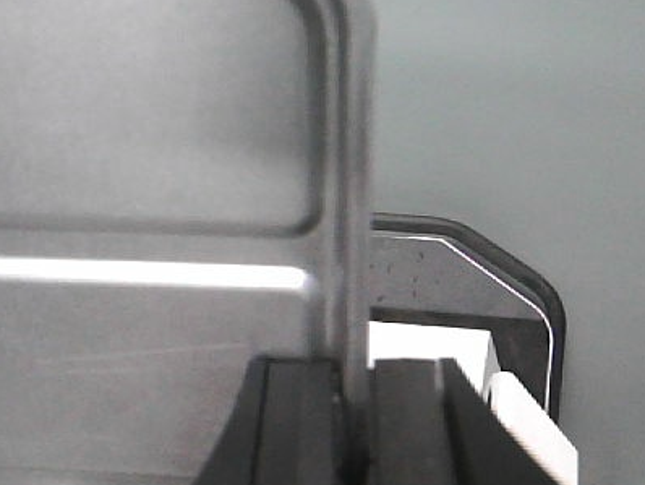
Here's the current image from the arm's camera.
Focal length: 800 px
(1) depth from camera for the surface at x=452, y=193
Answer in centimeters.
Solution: The depth is 97.8 cm.
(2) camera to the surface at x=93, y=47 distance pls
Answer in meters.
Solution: 0.112 m or so.
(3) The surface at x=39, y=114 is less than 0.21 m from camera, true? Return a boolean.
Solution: True
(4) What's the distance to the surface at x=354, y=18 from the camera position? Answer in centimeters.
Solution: Approximately 10.8 cm.
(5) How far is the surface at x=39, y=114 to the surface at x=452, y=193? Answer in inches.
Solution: roughly 34.9 in
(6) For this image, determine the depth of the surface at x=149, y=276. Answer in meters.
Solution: That's 0.124 m.
